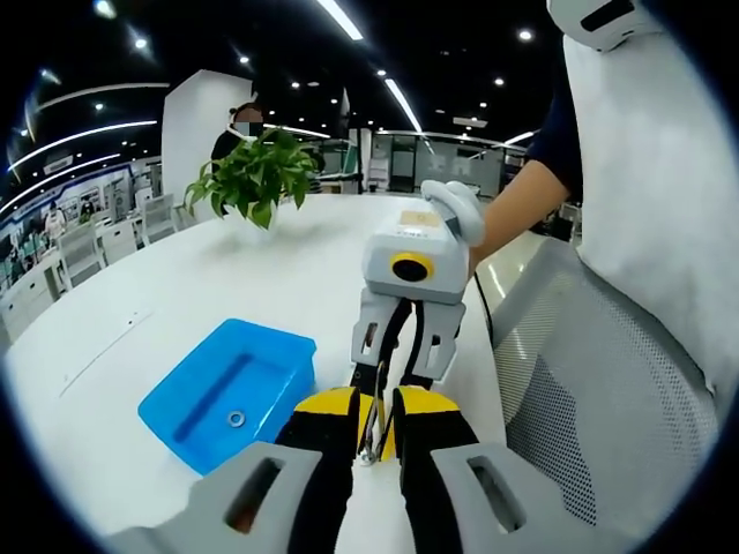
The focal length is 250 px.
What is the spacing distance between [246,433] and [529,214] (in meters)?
0.378

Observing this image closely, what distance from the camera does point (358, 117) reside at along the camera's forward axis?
14.311ft

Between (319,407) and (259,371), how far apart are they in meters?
0.203

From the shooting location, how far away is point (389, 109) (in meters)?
4.364

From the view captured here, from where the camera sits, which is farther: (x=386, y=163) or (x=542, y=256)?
(x=386, y=163)

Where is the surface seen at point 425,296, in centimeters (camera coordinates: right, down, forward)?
(3.8, 1.3, 17.9)

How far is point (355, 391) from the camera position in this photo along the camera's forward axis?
102mm

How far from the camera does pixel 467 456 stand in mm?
53

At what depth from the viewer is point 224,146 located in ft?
3.718

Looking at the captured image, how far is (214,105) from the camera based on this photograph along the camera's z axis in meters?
2.069

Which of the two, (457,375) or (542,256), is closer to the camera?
(457,375)

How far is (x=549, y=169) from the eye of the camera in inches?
8.80

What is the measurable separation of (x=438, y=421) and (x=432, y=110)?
5762mm

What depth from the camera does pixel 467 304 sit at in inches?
15.76

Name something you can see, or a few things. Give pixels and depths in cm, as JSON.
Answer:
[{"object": "potted plant", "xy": [256, 173], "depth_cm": 50.4}]

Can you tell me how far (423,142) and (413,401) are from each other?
5.780 m

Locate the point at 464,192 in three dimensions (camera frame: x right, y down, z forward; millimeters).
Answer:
(62, -60, 153)

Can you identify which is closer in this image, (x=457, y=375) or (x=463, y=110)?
(x=457, y=375)
